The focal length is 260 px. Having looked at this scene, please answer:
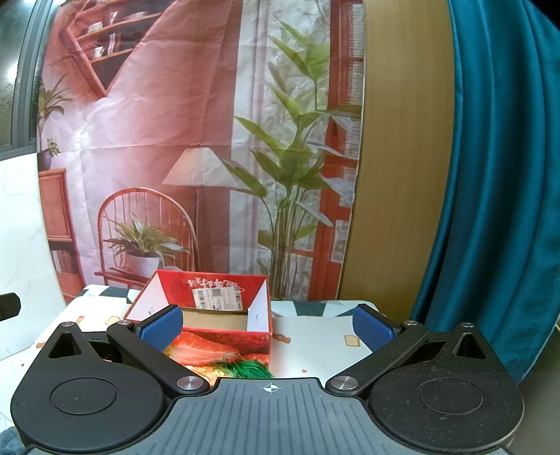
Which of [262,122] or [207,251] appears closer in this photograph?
[262,122]

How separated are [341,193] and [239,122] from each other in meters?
0.391

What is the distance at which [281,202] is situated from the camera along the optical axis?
0.841 meters

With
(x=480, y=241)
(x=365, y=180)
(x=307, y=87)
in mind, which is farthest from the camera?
(x=365, y=180)

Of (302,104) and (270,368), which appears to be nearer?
(270,368)

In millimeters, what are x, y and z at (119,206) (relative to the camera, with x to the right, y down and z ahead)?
(-574, -84, 816)

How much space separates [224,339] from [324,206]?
53.8 cm

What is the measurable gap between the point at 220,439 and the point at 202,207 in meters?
0.840

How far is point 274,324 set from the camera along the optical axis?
27.39 inches

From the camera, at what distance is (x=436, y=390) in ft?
0.151

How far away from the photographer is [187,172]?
0.796m

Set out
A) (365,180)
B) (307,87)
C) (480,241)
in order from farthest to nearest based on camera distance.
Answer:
(365,180)
(307,87)
(480,241)

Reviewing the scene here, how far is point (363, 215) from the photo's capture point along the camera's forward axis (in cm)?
84.6

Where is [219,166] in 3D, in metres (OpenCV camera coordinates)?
(-0.189, -0.193, 0.797)

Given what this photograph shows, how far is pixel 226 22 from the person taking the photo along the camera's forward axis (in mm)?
641

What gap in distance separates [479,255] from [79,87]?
1.336 m

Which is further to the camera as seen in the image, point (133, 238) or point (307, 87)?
point (133, 238)

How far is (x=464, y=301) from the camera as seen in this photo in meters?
0.469

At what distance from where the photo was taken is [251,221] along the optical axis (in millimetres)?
858

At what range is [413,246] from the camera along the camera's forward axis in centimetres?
88.2

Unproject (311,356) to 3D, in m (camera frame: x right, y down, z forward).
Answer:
(0.079, 0.312, 0.580)

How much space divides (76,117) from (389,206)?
1.181 meters

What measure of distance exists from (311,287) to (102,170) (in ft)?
2.878
